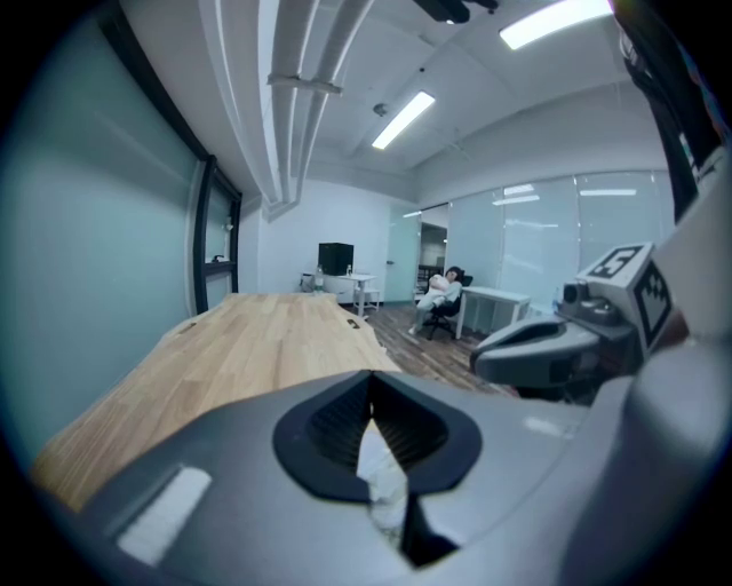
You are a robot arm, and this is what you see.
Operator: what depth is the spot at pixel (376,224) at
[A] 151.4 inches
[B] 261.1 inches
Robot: [A]
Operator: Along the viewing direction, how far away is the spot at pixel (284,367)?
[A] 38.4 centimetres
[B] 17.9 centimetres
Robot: [A]
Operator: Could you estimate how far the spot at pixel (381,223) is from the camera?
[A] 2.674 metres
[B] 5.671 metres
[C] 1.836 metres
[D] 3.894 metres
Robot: [D]
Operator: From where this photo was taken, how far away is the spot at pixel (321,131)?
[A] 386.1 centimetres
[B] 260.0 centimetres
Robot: [B]
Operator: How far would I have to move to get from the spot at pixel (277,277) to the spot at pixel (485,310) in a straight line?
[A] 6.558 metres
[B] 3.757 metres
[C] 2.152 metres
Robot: [B]
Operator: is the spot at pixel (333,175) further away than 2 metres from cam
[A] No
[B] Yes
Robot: [B]
